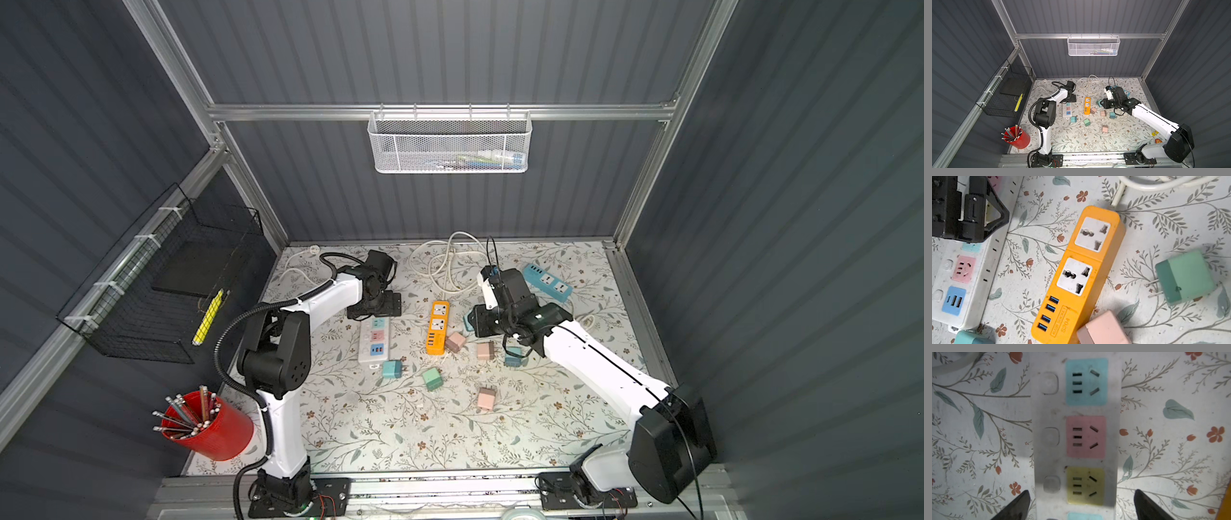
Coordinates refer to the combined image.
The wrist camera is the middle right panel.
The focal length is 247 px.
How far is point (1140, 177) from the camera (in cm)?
31.1
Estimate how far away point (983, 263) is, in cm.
33.3
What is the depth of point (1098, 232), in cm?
27.9
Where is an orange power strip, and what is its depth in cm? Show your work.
Position in the image: (1081, 277)
Edges: (1056, 269), (1101, 288)
Size in the image = sqrt((1101 - 1056)^2 + (288 - 269)^2) = 49 px
Physical size: about 5.6 cm
Distance from the camera = focal length * physical size / size in the image = 247 * 5.6 / 49 = 28.2 cm
